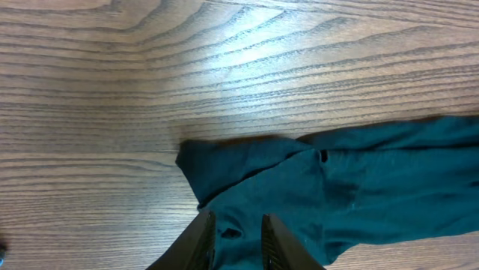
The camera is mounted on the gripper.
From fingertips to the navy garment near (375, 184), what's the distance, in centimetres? The gap is 21.9 cm.
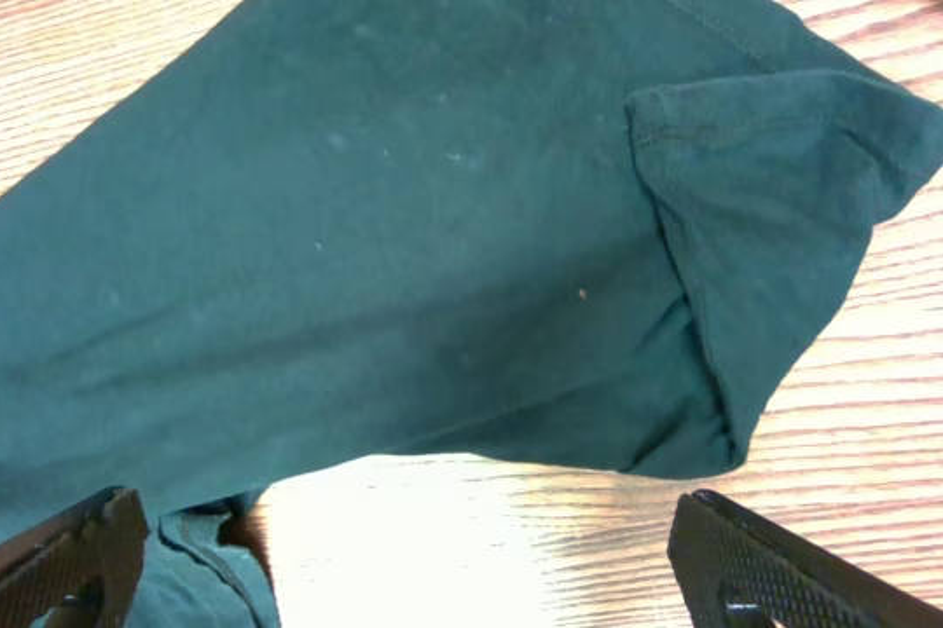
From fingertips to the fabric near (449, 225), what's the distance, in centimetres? The gap is 16.4 cm.
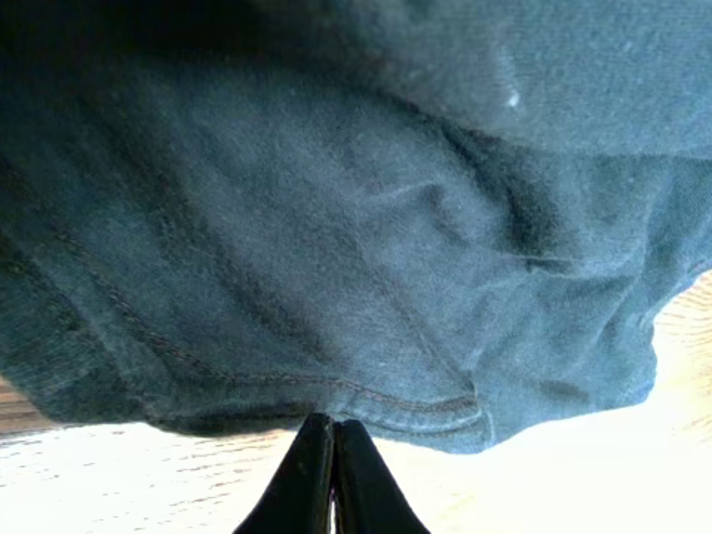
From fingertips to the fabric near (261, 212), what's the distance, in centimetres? The gap is 4.6 cm.
